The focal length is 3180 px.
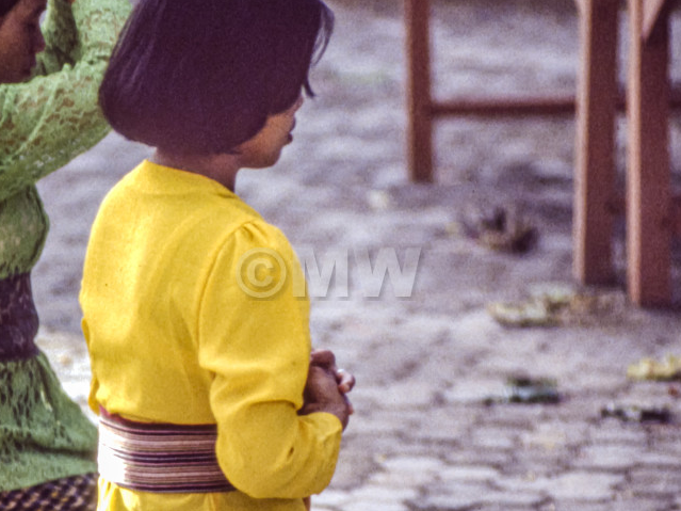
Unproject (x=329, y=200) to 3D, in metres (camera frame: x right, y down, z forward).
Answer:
(-0.05, -0.26, 14.67)

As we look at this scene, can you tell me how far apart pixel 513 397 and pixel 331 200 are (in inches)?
199

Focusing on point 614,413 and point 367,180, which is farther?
point 367,180

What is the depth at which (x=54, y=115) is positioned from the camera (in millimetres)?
5734

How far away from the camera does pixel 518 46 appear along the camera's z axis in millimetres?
22155

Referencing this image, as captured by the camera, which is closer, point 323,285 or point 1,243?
point 1,243

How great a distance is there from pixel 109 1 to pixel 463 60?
15.2 metres

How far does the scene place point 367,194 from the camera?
1488 cm

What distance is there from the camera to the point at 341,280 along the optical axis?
12.3 metres

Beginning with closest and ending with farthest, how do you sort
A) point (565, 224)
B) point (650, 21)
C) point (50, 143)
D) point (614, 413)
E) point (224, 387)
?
point (224, 387) < point (50, 143) < point (614, 413) < point (650, 21) < point (565, 224)

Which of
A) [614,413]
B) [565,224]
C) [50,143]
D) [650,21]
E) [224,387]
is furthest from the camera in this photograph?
[565,224]

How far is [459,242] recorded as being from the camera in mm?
13347

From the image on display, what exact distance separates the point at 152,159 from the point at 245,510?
547 millimetres

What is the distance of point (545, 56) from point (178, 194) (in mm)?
17050

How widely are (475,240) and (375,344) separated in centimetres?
262

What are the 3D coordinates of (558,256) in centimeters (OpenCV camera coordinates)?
(88, 0, 1289)

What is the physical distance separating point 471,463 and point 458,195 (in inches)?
246

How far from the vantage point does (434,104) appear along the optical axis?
50.3ft

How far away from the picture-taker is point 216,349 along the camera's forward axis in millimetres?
4194

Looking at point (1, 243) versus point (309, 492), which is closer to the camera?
point (309, 492)

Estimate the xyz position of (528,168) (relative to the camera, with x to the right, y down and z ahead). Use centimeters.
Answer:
(94, -44, 1601)

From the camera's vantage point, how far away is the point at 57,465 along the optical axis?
20.7 ft

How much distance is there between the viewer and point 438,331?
11.1m
